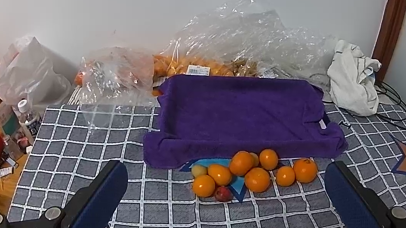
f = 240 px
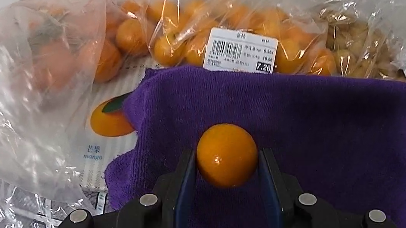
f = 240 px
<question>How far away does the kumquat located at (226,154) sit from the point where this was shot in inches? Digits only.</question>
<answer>4</answer>
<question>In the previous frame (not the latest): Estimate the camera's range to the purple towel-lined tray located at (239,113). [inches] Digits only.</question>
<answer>20</answer>
